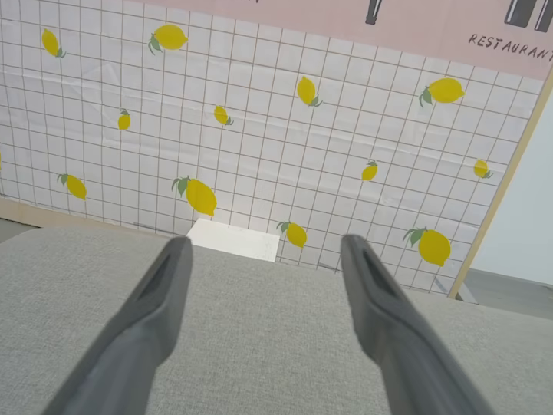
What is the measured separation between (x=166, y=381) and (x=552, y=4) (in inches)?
36.12

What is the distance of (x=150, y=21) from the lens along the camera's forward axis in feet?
2.560

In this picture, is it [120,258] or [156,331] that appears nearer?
[156,331]

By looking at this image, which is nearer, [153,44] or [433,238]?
[153,44]

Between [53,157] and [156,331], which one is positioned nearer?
[156,331]

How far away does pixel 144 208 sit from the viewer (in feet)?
3.156

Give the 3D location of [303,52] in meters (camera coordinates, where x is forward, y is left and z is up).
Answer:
(0.786, -0.055, 0.321)

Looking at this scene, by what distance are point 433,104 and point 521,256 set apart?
622 mm

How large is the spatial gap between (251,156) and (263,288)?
54.1 centimetres

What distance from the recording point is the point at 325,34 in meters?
0.770

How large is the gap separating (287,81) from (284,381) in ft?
2.201

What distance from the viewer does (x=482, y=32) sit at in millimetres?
754

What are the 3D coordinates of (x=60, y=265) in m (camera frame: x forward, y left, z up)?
(0.359, 0.218, -0.058)

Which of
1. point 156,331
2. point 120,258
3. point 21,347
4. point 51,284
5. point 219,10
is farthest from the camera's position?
point 219,10

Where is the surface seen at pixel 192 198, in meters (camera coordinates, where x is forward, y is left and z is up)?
(0.937, 0.214, 0.025)

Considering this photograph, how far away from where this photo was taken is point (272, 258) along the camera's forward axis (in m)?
0.854

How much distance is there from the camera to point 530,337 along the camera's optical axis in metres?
0.395

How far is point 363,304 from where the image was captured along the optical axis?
0.274 ft

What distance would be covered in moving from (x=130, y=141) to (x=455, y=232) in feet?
2.662

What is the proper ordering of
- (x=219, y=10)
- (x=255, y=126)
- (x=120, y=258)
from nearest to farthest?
1. (x=120, y=258)
2. (x=219, y=10)
3. (x=255, y=126)

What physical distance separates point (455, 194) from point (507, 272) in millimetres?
459

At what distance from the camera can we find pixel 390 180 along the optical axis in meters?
0.878

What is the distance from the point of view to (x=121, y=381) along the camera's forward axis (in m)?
0.062
